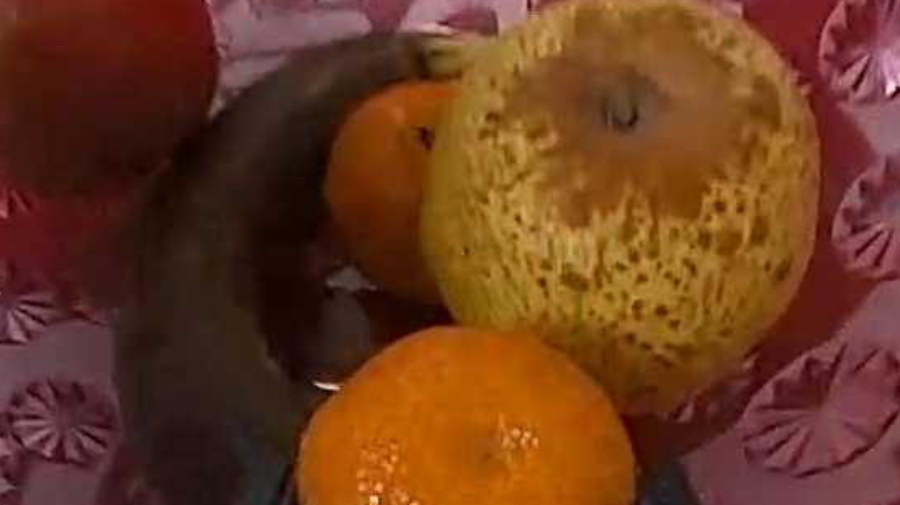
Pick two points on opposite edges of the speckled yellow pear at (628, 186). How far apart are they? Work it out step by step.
Real size ≈ 6.1 cm
Edges: (457, 92), (800, 280)
Apparent size = √((800 − 457)² + (280 − 92)²) = 391 px
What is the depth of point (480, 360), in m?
0.118
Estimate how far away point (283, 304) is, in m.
0.191
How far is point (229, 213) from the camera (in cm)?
18.9
